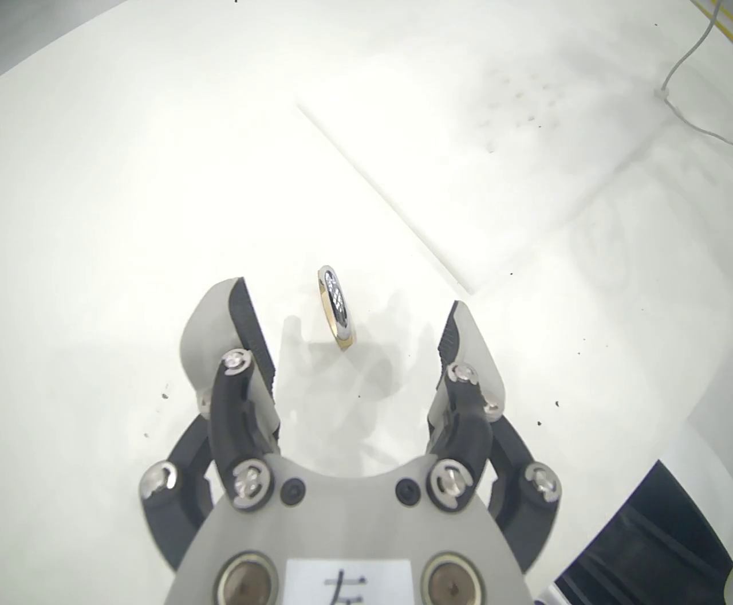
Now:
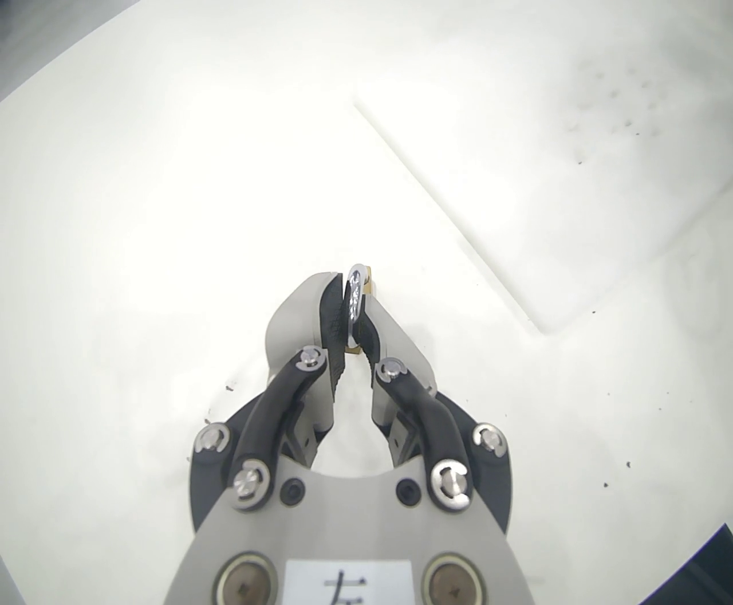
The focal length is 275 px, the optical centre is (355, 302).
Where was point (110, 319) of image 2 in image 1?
[65, 306]
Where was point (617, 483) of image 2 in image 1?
[549, 421]
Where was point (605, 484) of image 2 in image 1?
[538, 423]
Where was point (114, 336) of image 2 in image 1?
[70, 322]
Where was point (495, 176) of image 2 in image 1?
[421, 165]
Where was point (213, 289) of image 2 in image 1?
[170, 270]
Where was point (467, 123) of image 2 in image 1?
[395, 122]
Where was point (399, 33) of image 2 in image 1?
[335, 47]
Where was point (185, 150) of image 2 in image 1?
[141, 146]
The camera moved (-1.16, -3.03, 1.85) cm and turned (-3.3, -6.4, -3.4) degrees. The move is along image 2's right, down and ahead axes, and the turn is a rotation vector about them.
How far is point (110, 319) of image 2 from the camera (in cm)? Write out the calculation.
Same point in image 1: (65, 306)
Lens distortion: too large to triangulate
Estimated depth ≈ 17.6 cm
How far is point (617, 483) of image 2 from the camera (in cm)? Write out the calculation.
Same point in image 1: (549, 421)
Lens distortion: too large to triangulate
Estimated depth ≈ 15.1 cm
